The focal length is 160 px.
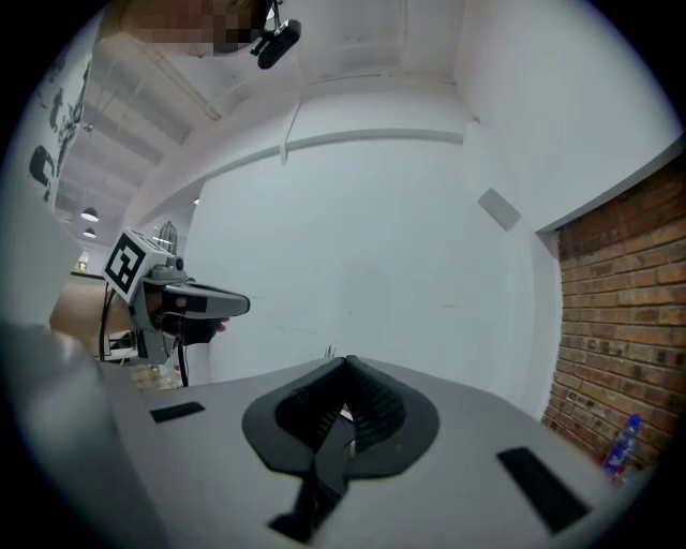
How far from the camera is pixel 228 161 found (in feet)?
4.240

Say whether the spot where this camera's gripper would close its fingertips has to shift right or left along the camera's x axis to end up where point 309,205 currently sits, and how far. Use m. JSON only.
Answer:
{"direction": "left", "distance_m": 0.235}

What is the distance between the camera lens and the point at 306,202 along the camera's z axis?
1.042 m

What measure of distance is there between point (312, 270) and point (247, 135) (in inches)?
71.38

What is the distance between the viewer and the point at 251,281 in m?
1.040

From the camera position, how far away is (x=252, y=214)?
1136 millimetres

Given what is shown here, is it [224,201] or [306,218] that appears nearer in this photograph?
[306,218]

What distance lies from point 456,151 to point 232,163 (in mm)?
2040

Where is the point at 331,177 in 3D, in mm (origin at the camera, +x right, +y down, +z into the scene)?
(-94, -662, 1034)

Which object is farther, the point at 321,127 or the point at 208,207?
the point at 208,207

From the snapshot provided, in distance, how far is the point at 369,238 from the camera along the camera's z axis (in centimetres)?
91.1

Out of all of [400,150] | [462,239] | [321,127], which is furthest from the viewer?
[321,127]

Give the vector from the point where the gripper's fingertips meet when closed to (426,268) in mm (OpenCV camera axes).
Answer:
(444, -72, 714)

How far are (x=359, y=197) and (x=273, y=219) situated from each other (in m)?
0.621

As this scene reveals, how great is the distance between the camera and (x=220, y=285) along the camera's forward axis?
1.104 meters

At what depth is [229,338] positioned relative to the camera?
1.016m

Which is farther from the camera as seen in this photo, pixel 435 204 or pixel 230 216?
pixel 230 216

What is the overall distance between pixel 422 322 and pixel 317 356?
0.615 meters

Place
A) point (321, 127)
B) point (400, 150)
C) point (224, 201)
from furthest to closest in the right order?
point (224, 201), point (321, 127), point (400, 150)

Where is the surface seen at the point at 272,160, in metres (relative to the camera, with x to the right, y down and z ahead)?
(-0.644, -0.997, 1.201)

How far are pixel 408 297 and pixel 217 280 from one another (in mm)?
1419

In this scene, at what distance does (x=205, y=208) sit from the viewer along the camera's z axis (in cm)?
132.7

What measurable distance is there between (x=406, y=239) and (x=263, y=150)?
57.82 inches

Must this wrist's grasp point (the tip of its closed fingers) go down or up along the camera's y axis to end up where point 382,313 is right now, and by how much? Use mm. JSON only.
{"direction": "down", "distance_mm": 168}

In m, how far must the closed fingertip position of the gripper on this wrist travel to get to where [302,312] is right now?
0.875

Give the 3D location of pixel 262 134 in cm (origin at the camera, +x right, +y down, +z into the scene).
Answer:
(-85.4, -141.5, 125.3)

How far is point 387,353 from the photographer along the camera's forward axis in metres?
0.793
